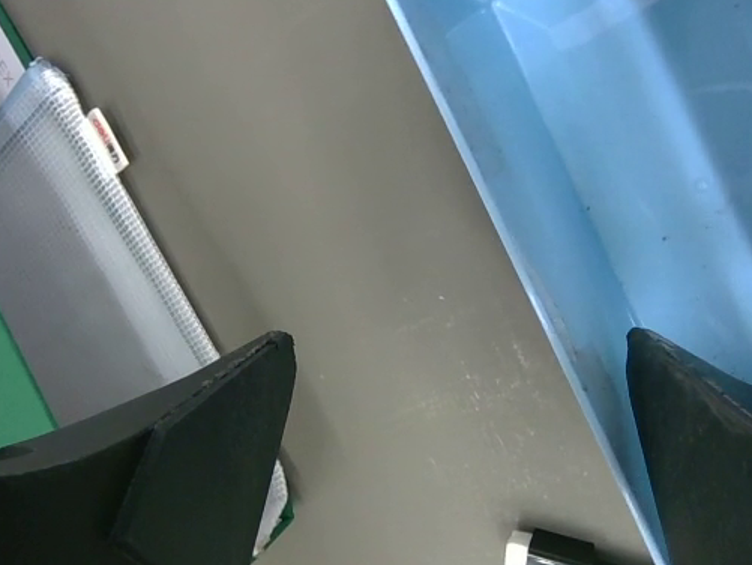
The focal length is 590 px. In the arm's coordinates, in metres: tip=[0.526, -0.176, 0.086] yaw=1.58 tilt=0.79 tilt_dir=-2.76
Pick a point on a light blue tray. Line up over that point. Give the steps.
Light blue tray: pixel (658, 78)
Where the gripper would land: (518, 298)
Error right in the picture ~ 0.044 m
Error up in the picture ~ 0.070 m
Picture right, in the arm's axes = (cos(yaw), sin(yaw)) = (cos(1.58), sin(1.58)) = (-0.009, 1.000)
Picture up, in the arm's axes = (-sin(yaw), cos(yaw)) = (-1.000, -0.009)
Move = error right * picture right + error up * picture up = 0.044 * (-0.009, 1.000) + 0.070 * (-1.000, -0.009) = (-0.070, 0.043) m
Goal = tip + move = (0.526, -0.176) + (-0.070, 0.043) = (0.456, -0.133) m
Length of the move = sqrt((-0.070)**2 + 0.043**2) = 0.082 m
Lined up before the move (within 0.02 m)? 0.082 >= 0.02, so no
